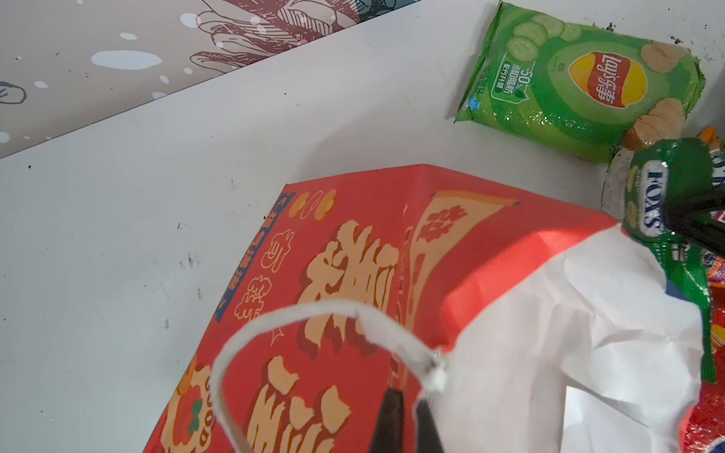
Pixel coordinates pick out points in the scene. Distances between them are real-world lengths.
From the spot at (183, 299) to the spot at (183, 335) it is 34 mm.
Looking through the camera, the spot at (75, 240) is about 431 mm away.
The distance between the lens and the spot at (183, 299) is 387 mm.
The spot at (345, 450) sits 107 mm from the camera.
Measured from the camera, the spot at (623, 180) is 230 mm away.
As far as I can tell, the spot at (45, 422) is 379 mm from the camera.
